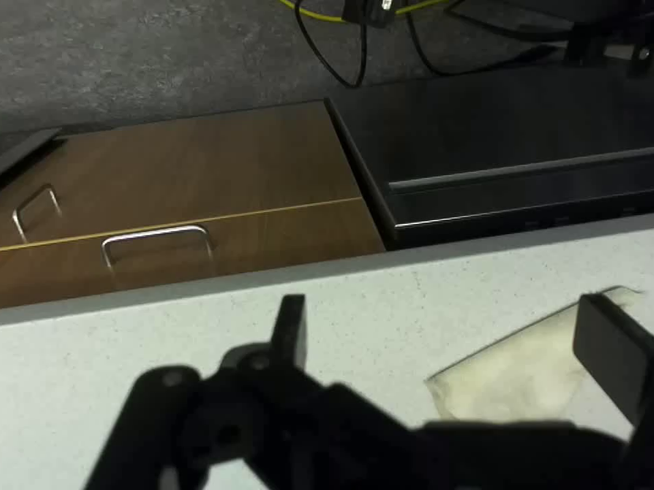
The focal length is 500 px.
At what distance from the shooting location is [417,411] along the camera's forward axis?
505mm

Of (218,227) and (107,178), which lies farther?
(107,178)

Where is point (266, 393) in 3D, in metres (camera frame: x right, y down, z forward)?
(-0.013, 0.031, 0.105)

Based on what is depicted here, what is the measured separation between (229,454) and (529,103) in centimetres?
84.7

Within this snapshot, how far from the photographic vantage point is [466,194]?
1.735ft

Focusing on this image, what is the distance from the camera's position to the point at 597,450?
8.8cm

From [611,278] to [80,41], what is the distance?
119.3 cm

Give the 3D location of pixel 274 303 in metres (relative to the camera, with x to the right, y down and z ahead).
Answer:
(-0.045, 0.051, 0.434)

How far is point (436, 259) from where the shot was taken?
431 mm

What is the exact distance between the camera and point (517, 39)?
1240 mm

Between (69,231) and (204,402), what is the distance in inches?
23.60

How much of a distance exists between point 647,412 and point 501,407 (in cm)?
45.0

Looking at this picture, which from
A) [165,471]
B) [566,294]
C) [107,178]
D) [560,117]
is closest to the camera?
[165,471]

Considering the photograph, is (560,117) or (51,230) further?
(560,117)

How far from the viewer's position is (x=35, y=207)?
722 mm

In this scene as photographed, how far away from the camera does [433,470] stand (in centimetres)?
7.4

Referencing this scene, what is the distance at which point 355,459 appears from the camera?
0.08m

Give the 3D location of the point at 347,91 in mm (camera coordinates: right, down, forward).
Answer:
(45, -330, 1073)

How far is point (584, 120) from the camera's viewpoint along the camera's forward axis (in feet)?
2.33

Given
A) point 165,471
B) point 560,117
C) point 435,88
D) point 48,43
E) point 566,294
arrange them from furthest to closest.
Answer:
1. point 48,43
2. point 435,88
3. point 560,117
4. point 566,294
5. point 165,471

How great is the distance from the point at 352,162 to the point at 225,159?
21.8 centimetres

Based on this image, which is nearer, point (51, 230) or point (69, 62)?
point (51, 230)
